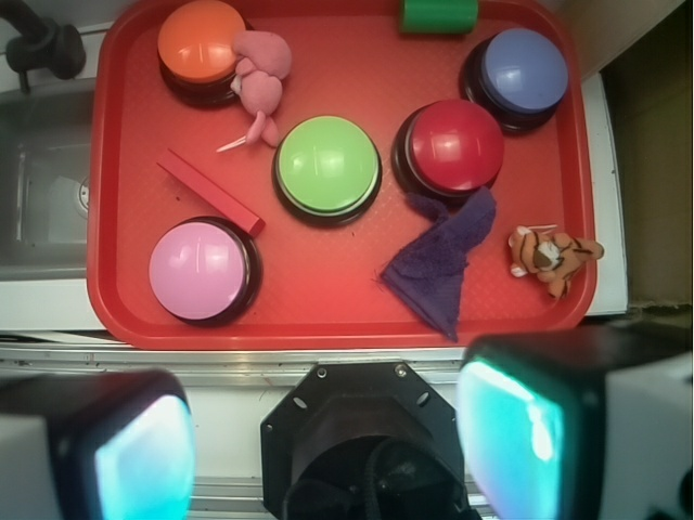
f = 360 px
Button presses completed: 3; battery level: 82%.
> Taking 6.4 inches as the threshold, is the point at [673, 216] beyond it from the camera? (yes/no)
Yes
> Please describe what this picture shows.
The picture shows a red tray holding several round coloured buttons, small toys, a cloth and a few blocks, beside a sink and with parts of a gripper in the foreground.
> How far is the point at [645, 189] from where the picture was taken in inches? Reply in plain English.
11.4 inches, roughly.
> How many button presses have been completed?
Three button presses have been completed.
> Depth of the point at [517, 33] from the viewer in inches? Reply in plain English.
Approximately 10.6 inches.
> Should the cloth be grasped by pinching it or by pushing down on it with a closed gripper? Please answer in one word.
Pinching
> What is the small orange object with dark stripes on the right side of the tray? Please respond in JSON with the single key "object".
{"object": "toy tiger"}
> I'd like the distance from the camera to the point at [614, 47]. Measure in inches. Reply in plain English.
I'd estimate 10.0 inches.
